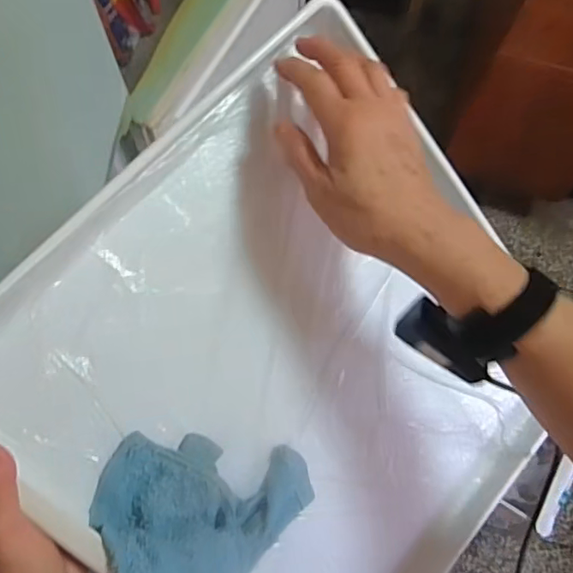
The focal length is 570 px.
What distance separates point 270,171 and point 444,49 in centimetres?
155.8

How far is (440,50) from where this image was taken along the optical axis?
1777 mm

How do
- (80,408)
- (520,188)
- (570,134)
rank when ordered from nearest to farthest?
(80,408)
(570,134)
(520,188)

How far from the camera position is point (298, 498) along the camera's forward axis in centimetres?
44.4

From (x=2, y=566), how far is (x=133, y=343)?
0.159m

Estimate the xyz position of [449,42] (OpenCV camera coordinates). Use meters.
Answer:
(0.491, -0.730, 1.759)

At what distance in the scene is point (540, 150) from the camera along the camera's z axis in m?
1.389

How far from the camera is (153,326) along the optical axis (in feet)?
1.345

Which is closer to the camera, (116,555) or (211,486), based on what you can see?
(116,555)

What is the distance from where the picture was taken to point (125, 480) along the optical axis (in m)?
0.397

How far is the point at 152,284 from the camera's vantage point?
40.9cm

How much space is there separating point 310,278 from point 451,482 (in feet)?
0.773

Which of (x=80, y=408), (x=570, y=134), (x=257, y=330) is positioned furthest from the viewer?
(x=570, y=134)

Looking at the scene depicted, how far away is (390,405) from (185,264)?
0.701 feet

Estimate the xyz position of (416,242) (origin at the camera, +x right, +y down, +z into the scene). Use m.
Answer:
(0.078, -0.025, 0.342)

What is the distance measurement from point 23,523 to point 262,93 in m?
0.335

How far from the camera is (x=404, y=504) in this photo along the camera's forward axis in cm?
49.1

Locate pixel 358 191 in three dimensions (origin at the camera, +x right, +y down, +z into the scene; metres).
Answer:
(0.044, -0.057, 0.349)

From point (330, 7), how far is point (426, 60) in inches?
60.39

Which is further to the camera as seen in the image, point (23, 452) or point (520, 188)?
point (520, 188)

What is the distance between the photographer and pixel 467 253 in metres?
0.336

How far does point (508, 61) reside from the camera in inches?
47.73
